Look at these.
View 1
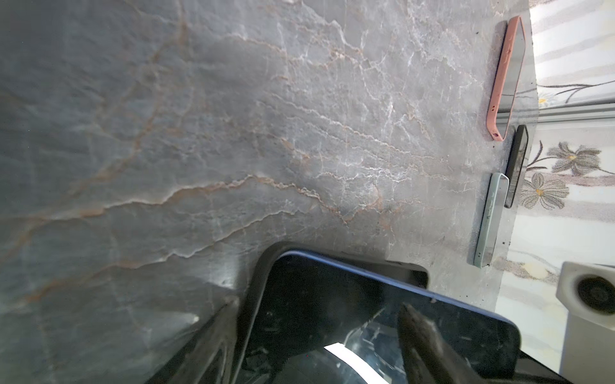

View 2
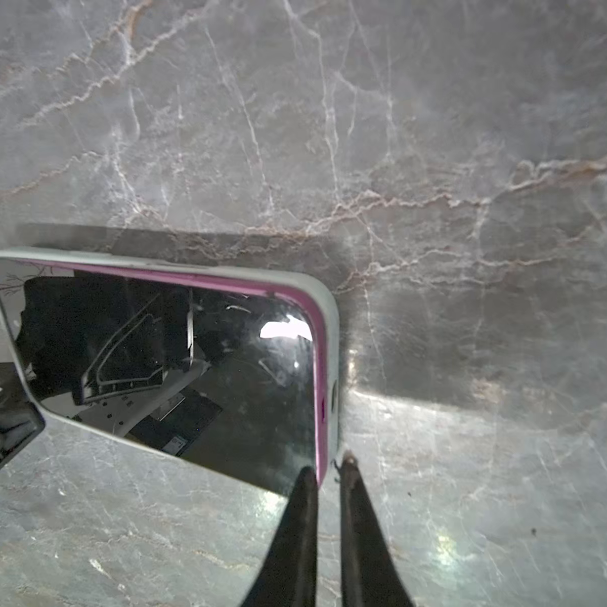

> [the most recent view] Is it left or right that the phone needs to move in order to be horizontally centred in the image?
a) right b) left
a
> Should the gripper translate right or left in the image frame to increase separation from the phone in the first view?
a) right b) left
b
